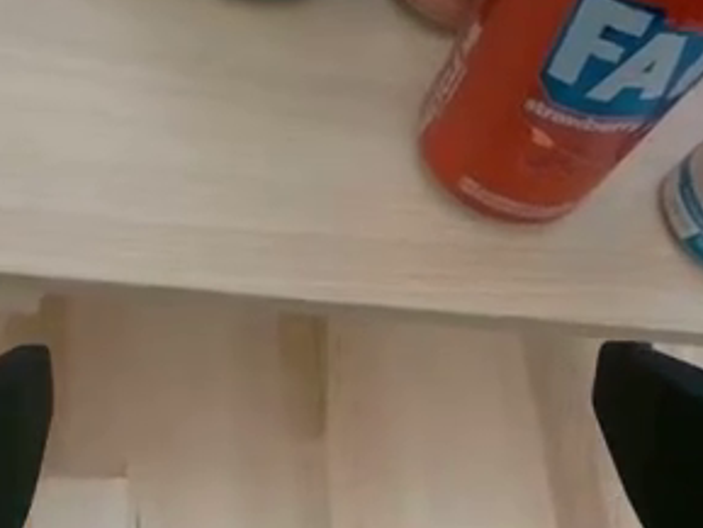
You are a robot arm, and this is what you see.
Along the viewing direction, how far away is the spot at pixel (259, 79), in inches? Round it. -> approximately 11 in
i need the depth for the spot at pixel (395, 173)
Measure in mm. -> approximately 274 mm
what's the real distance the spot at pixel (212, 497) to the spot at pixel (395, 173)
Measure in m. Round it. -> approximately 0.17 m
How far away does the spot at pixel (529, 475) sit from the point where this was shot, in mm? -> approximately 397 mm
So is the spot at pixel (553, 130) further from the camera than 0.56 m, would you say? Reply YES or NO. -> NO
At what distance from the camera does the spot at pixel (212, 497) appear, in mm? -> approximately 351 mm
